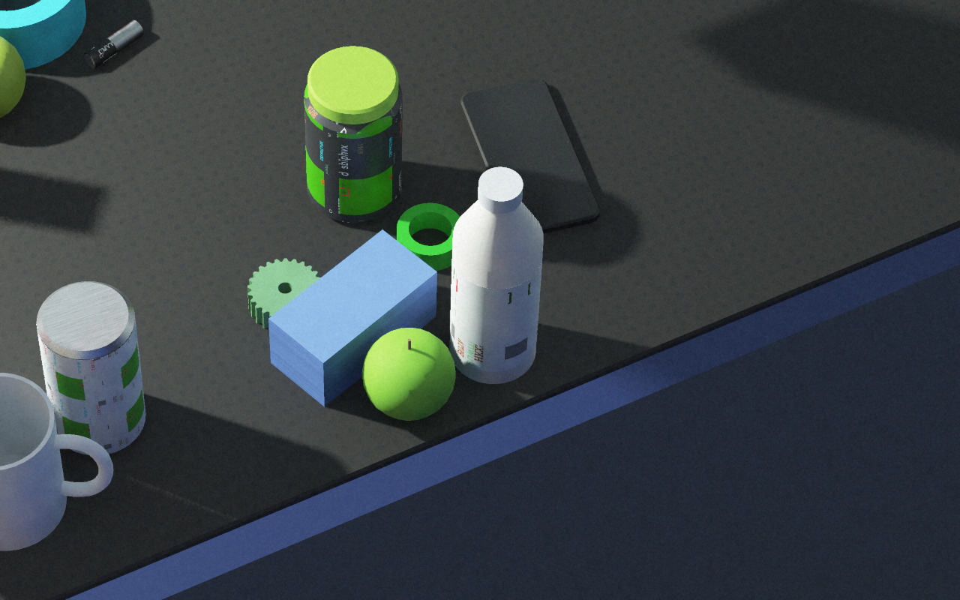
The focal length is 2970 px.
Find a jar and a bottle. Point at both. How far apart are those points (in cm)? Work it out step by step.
Jar: at (353, 134), depth ≈ 211.9 cm
Bottle: at (496, 282), depth ≈ 202.5 cm
Gap across the image ≈ 14.7 cm
Depth gap = 211.9 - 202.5 = 9.4 cm
Distance = √(gap across the image² + depth gap²) = √(14.7² + 9.4²) = 17.4 cm
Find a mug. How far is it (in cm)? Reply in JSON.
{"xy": [41, 471], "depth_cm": 197.4}
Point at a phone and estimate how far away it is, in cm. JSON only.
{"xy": [532, 150], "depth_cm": 224.2}
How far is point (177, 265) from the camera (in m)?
2.177
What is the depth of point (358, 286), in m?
2.103
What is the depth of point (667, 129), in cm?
226.9
